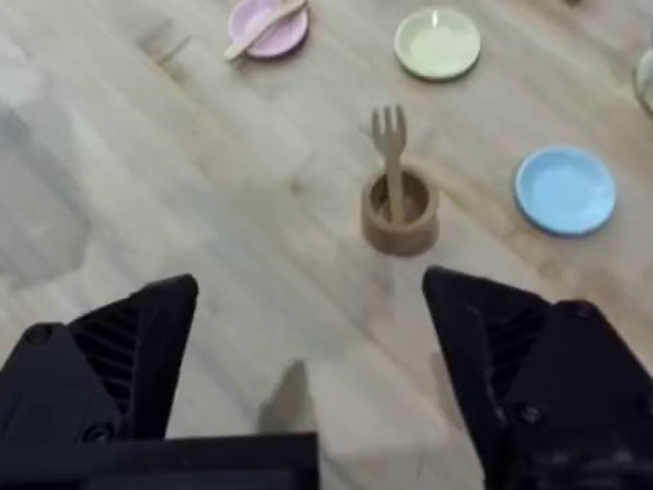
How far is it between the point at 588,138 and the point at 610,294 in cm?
14.1

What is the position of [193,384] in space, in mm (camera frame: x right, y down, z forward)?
(-107, 113, 399)

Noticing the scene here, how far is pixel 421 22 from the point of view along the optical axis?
484 mm

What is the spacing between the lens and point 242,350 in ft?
1.329

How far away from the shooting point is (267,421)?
0.388 m

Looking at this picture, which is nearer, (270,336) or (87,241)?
(270,336)

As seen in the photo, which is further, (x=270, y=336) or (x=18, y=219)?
(x=18, y=219)

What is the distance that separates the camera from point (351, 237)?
428mm

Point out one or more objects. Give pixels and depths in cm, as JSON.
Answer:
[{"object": "container", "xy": [400, 213], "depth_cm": 39.7}, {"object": "fork", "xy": [389, 154], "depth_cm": 37.3}]

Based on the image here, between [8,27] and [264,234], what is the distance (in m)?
0.376

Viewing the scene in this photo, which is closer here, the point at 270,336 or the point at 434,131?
the point at 270,336

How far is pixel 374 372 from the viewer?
0.395 metres

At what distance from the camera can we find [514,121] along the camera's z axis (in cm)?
45.5

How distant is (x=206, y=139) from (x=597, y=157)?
0.351m

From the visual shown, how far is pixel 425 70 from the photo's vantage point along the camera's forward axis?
1.537 ft

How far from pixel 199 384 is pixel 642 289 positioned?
361 mm

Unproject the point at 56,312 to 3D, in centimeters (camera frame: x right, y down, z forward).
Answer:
(-23.4, 5.9, 42.3)

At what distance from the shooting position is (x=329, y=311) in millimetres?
411
